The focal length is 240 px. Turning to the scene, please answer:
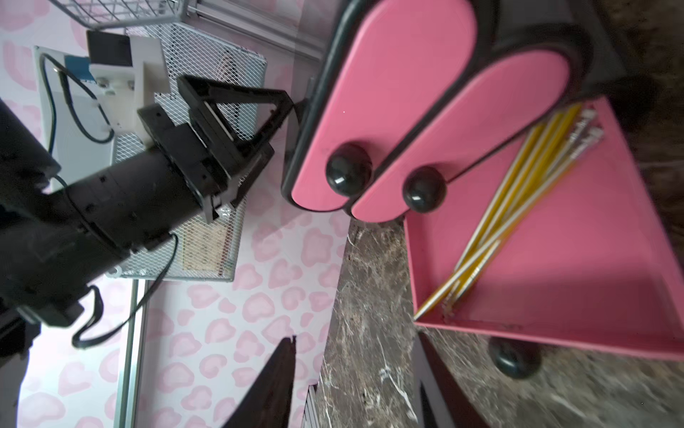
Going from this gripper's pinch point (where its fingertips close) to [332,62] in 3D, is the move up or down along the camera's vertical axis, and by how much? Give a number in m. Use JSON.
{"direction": "up", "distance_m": 0.107}

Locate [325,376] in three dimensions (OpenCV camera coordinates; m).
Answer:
(-0.031, 0.348, 0.555)

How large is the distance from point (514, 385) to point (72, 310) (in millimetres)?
312

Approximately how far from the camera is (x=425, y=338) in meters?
0.088

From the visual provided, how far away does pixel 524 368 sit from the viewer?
6.30 inches

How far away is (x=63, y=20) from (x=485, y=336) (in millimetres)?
685

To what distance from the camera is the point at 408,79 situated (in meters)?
0.100

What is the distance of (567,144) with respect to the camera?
15.5 cm

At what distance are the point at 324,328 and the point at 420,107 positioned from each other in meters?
0.607

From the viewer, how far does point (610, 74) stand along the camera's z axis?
0.338 feet

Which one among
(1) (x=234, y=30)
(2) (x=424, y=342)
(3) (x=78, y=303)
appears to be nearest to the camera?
(2) (x=424, y=342)

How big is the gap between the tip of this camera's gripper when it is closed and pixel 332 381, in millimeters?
504

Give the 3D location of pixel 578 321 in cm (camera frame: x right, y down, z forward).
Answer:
(15.0, 6.2, 15.0)

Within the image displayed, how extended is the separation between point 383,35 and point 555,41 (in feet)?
0.211

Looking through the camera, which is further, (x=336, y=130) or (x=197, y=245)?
(x=197, y=245)

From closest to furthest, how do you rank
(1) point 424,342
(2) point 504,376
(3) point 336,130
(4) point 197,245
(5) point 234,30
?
(1) point 424,342 < (3) point 336,130 < (2) point 504,376 < (4) point 197,245 < (5) point 234,30

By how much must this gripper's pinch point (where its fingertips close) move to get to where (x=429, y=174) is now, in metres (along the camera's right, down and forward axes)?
(0.055, -0.076, 0.063)

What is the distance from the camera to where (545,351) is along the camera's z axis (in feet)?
0.563

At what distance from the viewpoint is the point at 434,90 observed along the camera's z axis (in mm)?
105

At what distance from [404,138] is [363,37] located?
63mm

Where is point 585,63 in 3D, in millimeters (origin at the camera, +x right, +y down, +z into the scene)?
(99, -57, 96)

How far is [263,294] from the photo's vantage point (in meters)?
0.559

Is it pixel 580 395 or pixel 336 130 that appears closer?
pixel 336 130

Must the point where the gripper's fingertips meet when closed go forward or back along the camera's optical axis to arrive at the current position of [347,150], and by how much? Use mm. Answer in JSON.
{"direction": "forward", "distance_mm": 43}

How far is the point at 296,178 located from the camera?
6.81 inches

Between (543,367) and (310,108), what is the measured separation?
0.744 feet
